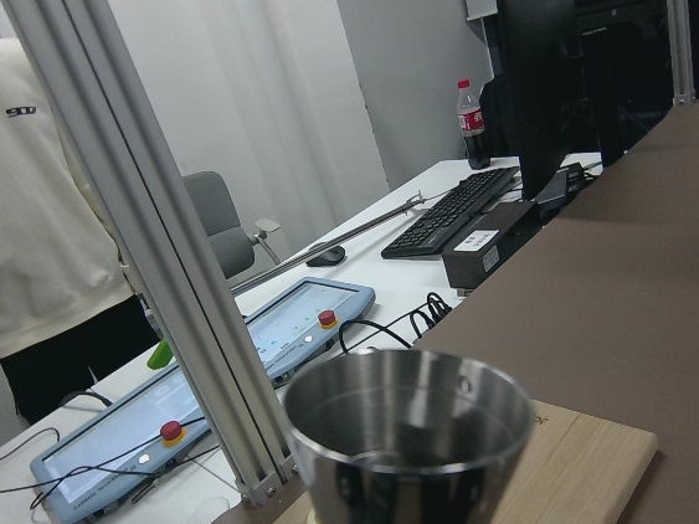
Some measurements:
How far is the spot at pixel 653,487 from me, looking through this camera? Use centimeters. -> 43.8cm.
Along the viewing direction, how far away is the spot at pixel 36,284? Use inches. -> 46.1in.
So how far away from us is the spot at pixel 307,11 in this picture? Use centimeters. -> 230.4cm.
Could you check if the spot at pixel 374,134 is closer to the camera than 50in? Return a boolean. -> False
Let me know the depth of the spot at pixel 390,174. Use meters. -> 2.481m.
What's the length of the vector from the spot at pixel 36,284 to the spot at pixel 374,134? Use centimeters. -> 154.0cm.
